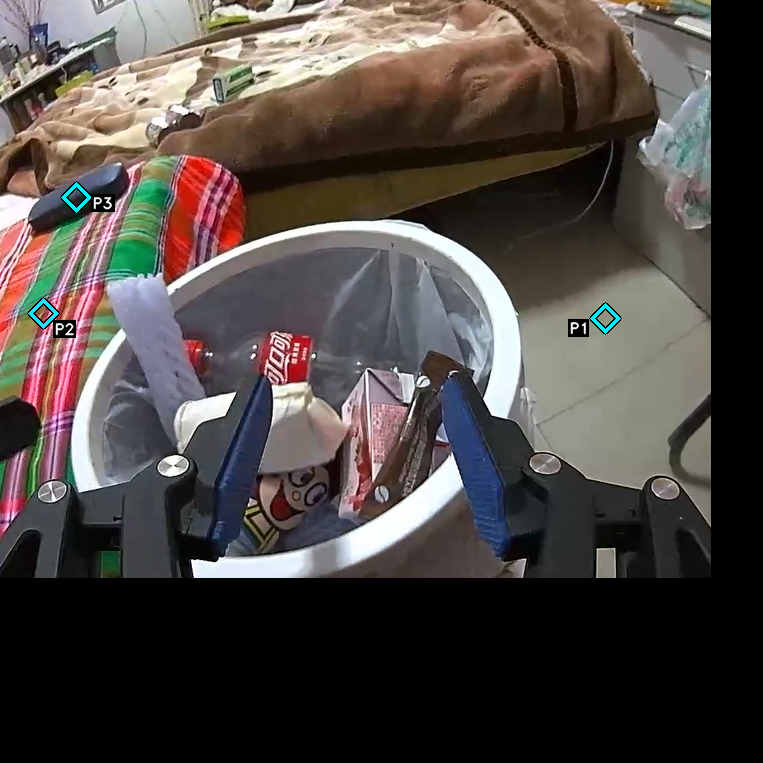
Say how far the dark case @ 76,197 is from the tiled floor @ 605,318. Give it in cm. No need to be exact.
92 centimeters
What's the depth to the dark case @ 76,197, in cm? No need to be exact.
40 centimeters.
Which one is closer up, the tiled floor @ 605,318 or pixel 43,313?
Pixel 43,313 is nearer the lens.
